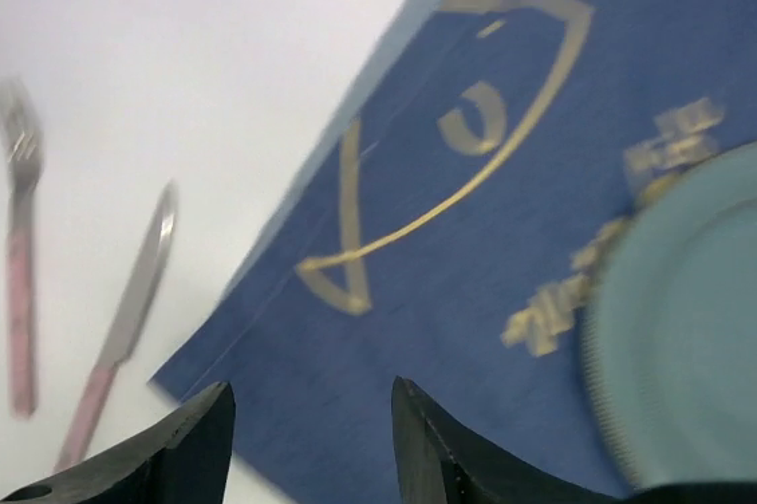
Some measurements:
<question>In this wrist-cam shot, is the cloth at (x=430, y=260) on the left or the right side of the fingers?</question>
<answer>right</answer>
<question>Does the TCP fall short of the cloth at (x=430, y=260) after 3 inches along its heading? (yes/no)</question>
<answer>yes</answer>
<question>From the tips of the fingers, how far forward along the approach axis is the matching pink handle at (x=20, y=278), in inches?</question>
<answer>6.3 inches</answer>
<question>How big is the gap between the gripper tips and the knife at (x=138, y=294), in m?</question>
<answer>0.212 meters</answer>
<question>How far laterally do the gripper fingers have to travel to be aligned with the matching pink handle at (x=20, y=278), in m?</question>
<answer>0.194 meters left</answer>
